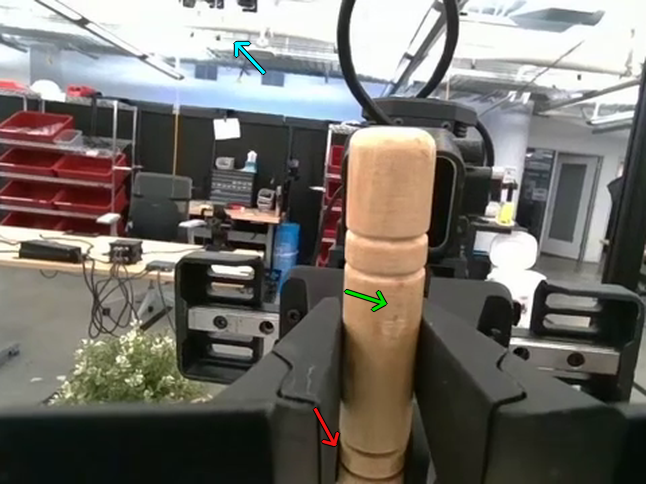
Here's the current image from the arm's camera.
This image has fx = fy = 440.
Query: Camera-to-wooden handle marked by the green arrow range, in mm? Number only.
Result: 85
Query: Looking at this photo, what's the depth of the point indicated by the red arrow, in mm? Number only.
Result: 86
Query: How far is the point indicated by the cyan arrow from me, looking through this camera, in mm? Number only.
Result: 5019
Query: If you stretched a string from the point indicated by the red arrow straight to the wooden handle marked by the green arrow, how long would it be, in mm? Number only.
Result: 30
